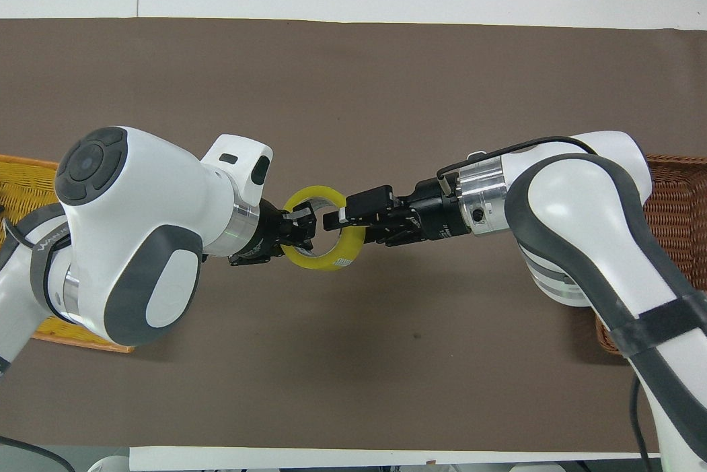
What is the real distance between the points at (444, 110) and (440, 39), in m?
0.139
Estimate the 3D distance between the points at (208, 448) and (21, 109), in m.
0.723
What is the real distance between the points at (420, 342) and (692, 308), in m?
0.554
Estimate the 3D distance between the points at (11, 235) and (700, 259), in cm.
103.7
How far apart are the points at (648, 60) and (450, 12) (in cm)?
39.0
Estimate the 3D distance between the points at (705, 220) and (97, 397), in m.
1.129
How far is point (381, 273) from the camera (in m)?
0.847
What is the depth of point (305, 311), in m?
0.841
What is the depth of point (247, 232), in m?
0.473
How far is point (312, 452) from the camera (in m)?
0.817
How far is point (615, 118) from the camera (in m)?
0.875
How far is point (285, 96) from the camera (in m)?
0.876
